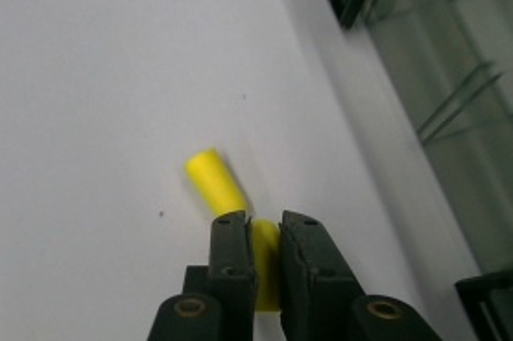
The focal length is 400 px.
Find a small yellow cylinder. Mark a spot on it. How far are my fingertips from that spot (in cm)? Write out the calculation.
Where the fingertips would meet: pixel (254, 237), depth: about 11.2 cm
Small yellow cylinder: pixel (211, 177), depth: about 12.4 cm
Ahead = object depth - fingertip depth = 12.4 - 11.2 = 1.2 cm
Right of the fingertips: about -1.2 cm
Down from the fingertips: about -1.8 cm
Straight-line distance = sqrt(ahead^2 + right^2 + down^2) = sqrt(1.2^2 + (-1.2)^2 + (-1.8)^2) = 2.5 cm
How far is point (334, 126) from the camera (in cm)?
13.8
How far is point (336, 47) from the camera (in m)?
0.14
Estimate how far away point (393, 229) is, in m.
0.13
